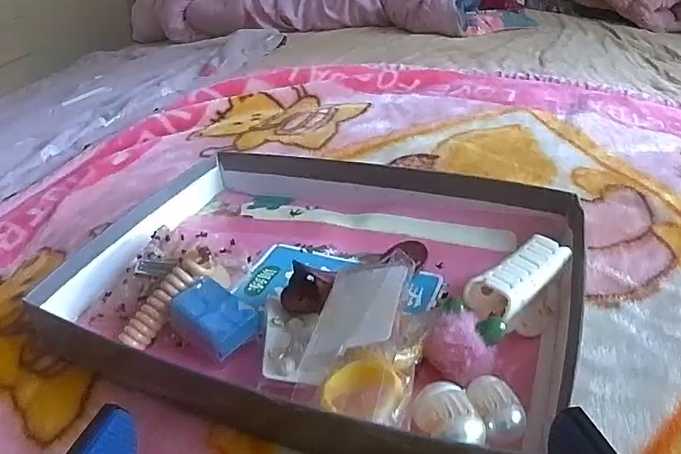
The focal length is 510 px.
Q1. To bring the blue box at pixel (x=209, y=315) to the pink pompom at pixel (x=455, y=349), should the robot move it toward the left or the right side of the image?
A1. right

Q2. With an aperture of 120 mm, is the gripper wide enough for the blue box at pixel (x=209, y=315)?
A2. yes

